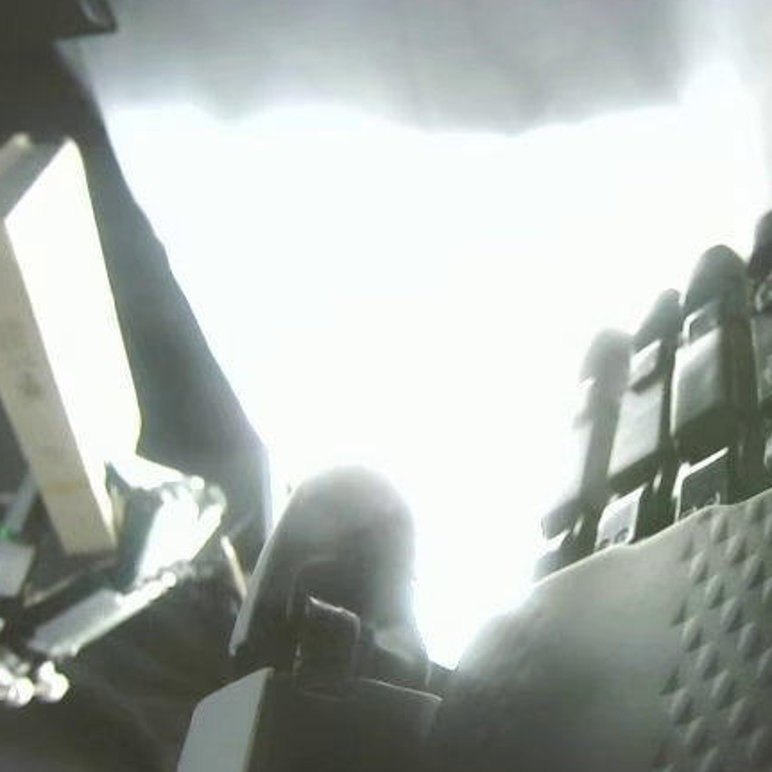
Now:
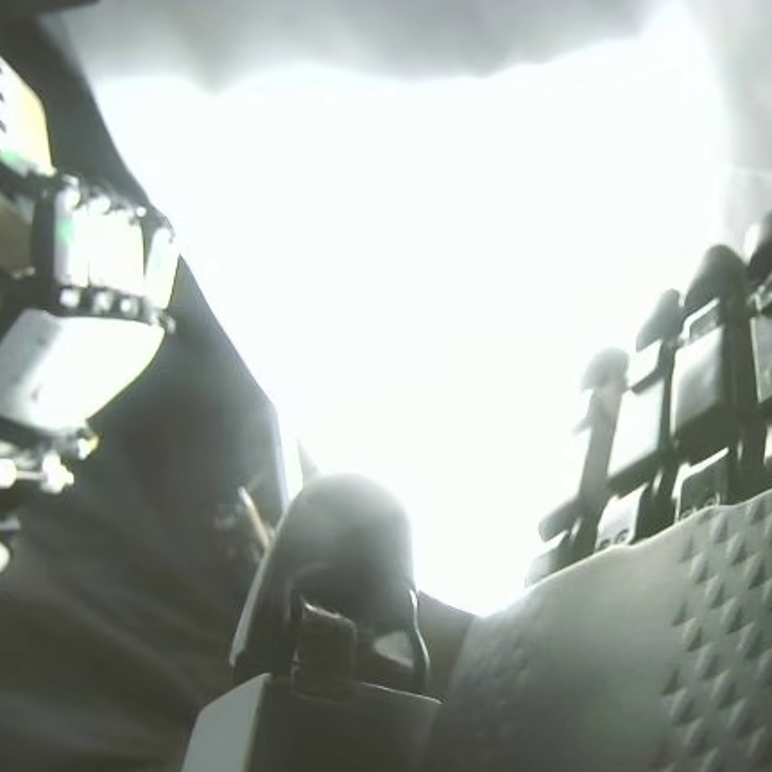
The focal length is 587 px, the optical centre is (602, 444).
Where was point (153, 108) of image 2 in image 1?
[164, 140]
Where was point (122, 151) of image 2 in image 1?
[129, 180]
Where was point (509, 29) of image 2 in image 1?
[541, 88]
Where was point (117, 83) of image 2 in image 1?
[129, 112]
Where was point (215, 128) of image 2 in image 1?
[227, 165]
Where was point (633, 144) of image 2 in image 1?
[665, 216]
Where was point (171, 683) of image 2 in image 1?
[135, 726]
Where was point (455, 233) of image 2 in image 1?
[469, 291]
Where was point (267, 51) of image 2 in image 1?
[286, 92]
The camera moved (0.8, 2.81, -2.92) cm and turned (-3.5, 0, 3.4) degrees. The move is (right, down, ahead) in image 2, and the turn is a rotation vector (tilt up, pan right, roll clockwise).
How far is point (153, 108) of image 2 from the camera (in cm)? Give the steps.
Same point in image 1: (164, 140)
Lens distortion: too large to triangulate
Estimated depth ≈ 44.7 cm
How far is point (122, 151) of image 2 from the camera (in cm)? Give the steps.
Same point in image 1: (129, 180)
Lens distortion: too large to triangulate
Estimated depth ≈ 48.4 cm
